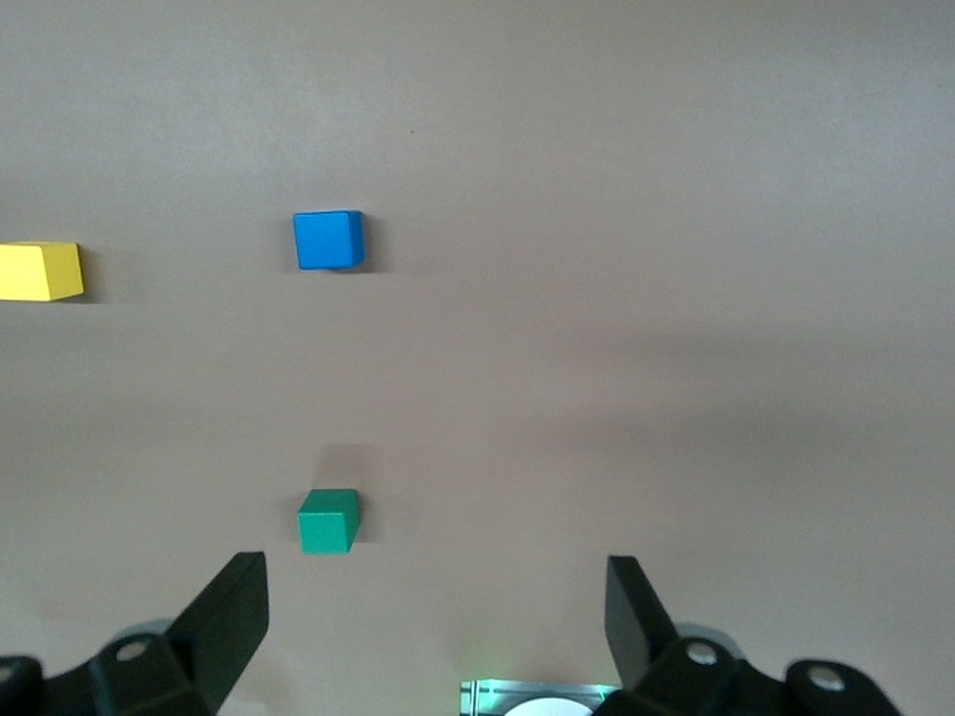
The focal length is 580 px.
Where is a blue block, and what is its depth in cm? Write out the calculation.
Pixel: (329, 239)
Edge pixels: (295, 243), (364, 238)
Size in pixels = √((364 − 295)² + (243 − 238)²) = 69 px
True size ≈ 6.1 cm
Depth = focal length × true size / size in pixels = 580 × 6.1 / 69 = 51.3 cm
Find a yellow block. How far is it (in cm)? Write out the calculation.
Pixel: (41, 270)
Edge pixels: (42, 242), (42, 302)
Size in pixels = 302 − 242 = 60 px
True size ≈ 5.4 cm
Depth = focal length × true size / size in pixels = 580 × 5.4 / 60 = 52.2 cm
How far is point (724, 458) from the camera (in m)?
0.61
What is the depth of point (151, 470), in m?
0.63
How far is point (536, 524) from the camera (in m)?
0.64
